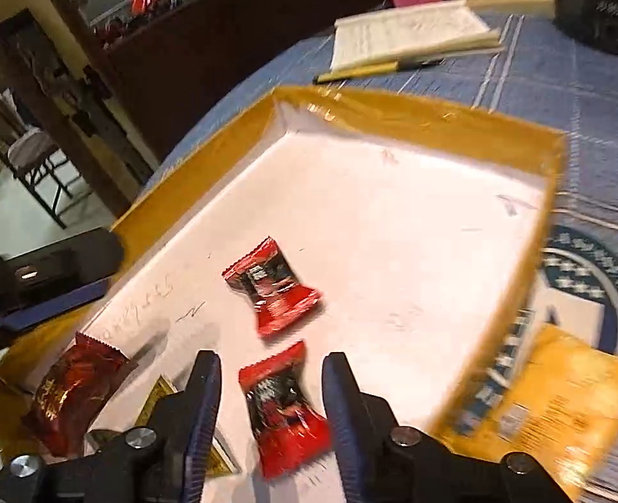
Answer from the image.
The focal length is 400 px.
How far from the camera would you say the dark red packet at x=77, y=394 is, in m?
0.180 meters
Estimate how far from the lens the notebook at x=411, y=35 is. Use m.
0.412 meters
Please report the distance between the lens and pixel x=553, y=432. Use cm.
10.6 centimeters
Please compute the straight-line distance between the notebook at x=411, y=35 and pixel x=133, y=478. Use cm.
48.9 centimeters
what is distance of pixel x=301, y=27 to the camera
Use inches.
49.1 inches
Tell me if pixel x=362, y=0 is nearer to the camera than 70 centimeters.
No
